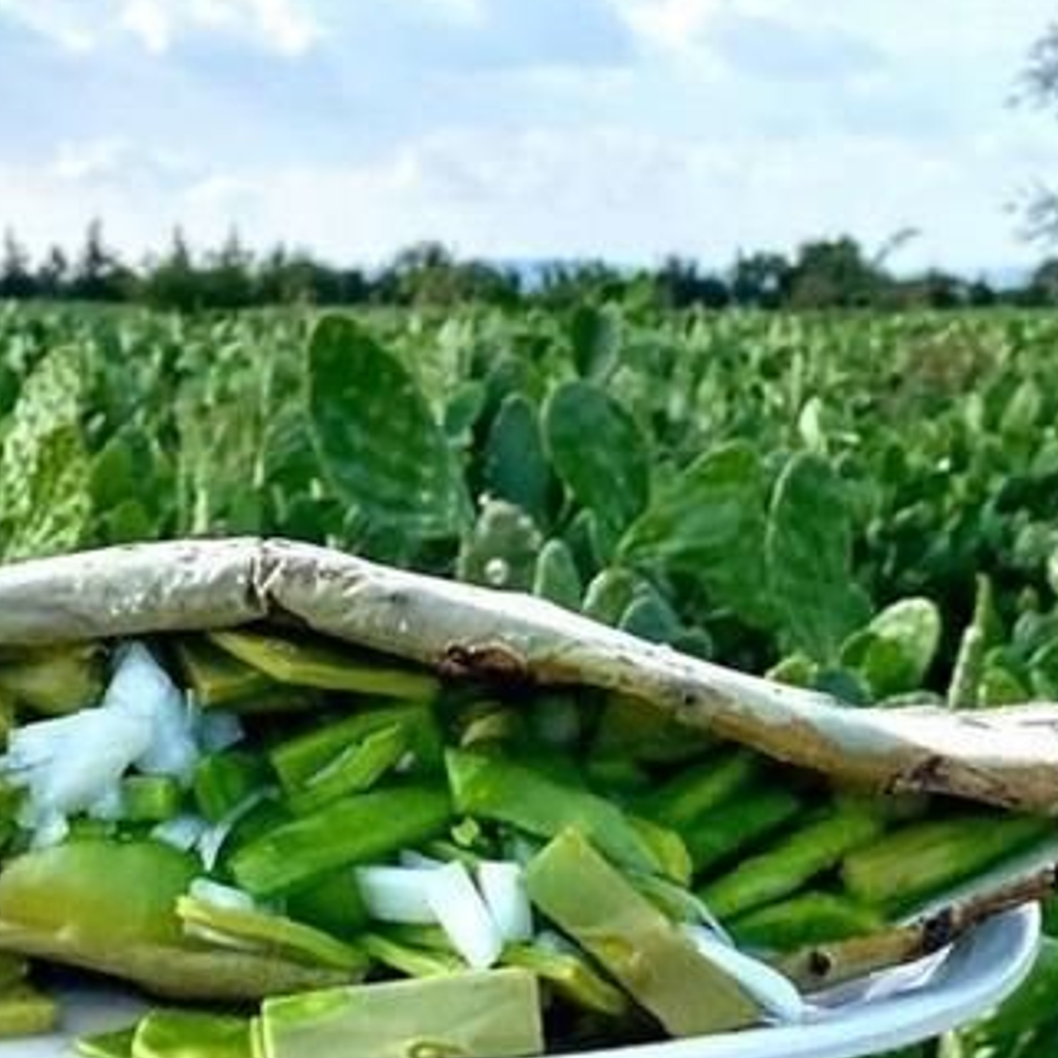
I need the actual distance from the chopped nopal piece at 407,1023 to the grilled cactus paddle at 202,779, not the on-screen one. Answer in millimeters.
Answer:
Close to 57 millimetres.
